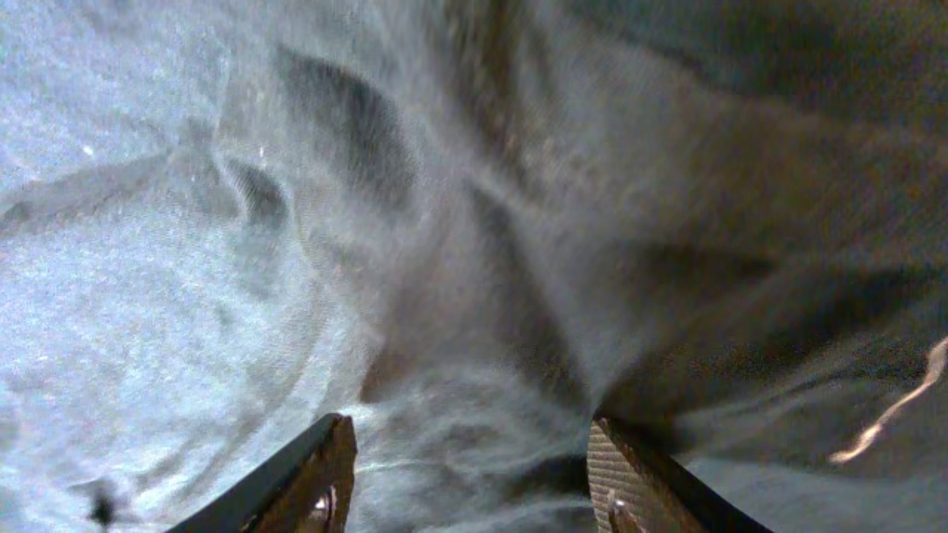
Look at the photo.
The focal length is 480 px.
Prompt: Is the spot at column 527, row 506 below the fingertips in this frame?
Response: yes

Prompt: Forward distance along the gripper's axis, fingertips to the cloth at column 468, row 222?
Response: approx. 0.6 inches

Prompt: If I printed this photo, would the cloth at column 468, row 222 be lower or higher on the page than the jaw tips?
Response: higher

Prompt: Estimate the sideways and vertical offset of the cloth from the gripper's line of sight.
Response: left: 0.0 inches / up: 1.6 inches

